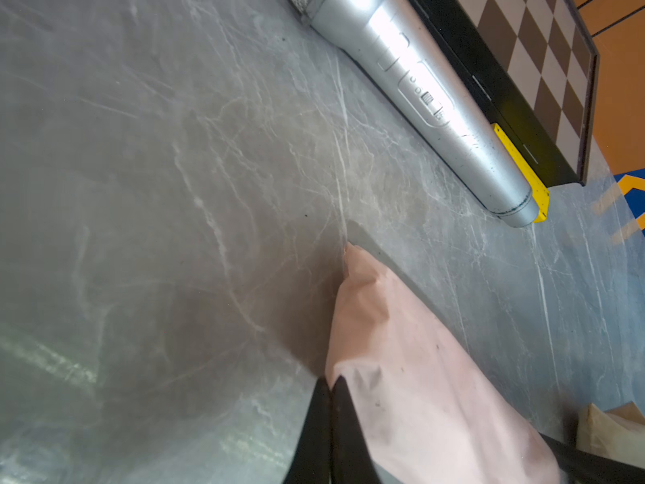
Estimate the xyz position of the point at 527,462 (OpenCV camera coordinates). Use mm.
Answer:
(114, 114, 147)

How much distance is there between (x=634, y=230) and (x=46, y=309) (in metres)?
0.629

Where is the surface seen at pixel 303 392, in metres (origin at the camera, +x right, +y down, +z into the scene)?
(-0.009, 0.068, 0.133)

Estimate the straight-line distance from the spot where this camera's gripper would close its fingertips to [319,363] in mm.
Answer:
43

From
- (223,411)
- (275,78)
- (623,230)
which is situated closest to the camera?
(223,411)

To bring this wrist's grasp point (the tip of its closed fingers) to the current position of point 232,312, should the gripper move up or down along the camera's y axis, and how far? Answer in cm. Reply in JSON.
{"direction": "up", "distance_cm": 2.0}

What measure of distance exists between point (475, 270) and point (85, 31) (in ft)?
0.811

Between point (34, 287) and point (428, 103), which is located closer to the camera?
point (34, 287)

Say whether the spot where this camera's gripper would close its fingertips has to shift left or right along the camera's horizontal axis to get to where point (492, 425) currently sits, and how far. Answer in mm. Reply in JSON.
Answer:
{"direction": "right", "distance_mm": 86}

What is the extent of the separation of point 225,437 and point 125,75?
14.4cm

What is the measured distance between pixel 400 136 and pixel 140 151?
0.477 ft

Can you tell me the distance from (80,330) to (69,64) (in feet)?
0.299

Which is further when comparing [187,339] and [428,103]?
[428,103]

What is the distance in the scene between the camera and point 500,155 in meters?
0.172

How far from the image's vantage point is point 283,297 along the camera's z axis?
0.132 m

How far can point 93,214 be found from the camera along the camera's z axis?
102 millimetres

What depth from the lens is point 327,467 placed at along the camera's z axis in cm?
6.1

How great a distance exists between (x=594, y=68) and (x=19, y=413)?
0.454 m

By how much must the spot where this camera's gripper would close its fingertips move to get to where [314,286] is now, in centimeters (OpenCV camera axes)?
(-0.8, -2.8, 4.4)

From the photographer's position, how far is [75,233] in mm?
100

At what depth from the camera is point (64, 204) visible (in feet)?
0.325

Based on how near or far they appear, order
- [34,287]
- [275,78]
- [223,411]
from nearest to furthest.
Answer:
[34,287] → [223,411] → [275,78]

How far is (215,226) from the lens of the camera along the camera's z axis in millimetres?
121

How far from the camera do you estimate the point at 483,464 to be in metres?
0.132

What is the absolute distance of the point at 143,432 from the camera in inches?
4.10

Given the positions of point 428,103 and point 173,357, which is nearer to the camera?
point 173,357

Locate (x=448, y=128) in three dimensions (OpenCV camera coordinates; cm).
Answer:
(7.6, -6.4, 15.9)
